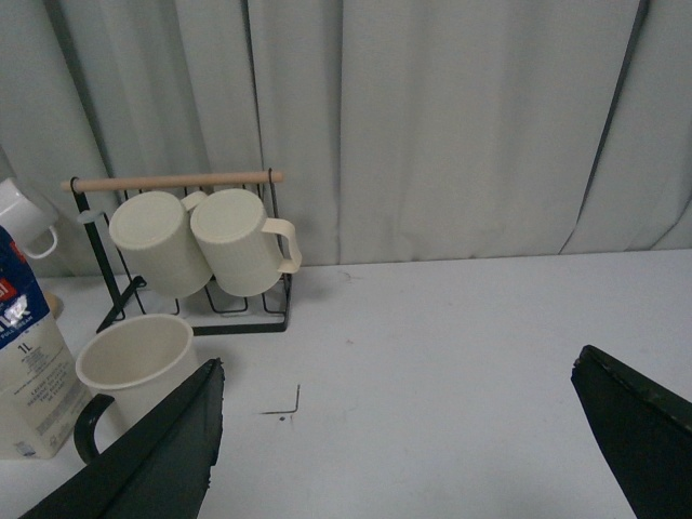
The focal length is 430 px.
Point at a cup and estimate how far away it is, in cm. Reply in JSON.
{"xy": [135, 362], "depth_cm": 41.0}
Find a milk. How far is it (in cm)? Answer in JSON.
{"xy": [24, 362], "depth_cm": 34.0}
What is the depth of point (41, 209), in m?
0.496
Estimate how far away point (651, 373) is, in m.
0.451
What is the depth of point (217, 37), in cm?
44.3
